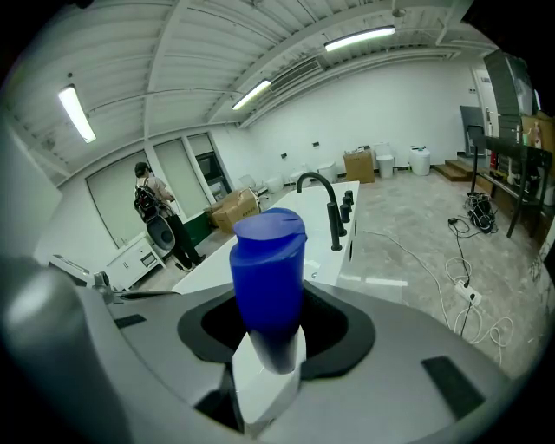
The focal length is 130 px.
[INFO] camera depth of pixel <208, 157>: 3.38 m
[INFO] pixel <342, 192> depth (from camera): 1.05 m
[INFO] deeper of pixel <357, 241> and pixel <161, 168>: Pixel <161, 168>
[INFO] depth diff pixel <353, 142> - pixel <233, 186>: -1.20 m
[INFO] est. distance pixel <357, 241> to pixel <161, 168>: 3.99 m
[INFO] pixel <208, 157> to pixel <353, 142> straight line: 3.96 m
